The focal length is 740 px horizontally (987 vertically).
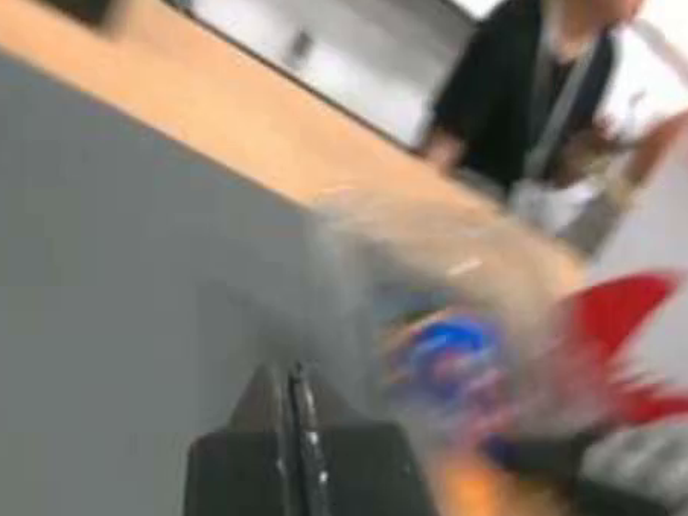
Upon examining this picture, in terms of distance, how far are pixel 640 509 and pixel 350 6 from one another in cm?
292.8

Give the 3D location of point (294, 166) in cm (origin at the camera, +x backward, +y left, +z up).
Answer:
(-54.8, 3.8, 4.9)

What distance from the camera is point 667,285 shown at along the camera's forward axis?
1.521ft

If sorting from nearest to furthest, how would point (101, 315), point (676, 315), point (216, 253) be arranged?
1. point (101, 315)
2. point (216, 253)
3. point (676, 315)

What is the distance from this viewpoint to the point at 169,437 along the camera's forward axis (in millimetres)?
251

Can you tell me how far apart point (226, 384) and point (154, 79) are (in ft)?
0.841

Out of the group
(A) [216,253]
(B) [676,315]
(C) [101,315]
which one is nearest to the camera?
(C) [101,315]

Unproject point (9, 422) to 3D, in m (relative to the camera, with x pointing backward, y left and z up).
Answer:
(-0.210, 0.101, -0.037)

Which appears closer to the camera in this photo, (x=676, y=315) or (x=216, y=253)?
(x=216, y=253)

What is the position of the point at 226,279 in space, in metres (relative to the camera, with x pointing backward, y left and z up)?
(-0.357, 0.058, -0.008)

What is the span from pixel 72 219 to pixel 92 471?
12.0 centimetres

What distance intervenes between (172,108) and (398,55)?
110.14 inches

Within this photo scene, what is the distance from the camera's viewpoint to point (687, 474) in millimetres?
229

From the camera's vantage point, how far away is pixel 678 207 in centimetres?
47.2

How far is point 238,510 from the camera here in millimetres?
113

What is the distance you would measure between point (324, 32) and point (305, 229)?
2.673 metres

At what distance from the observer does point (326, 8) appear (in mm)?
3017

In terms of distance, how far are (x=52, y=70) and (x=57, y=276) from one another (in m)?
0.176

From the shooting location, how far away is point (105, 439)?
9.10 inches

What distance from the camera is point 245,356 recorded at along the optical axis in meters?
0.319

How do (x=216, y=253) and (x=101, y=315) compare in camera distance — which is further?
(x=216, y=253)

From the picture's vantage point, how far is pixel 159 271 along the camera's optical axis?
326 millimetres
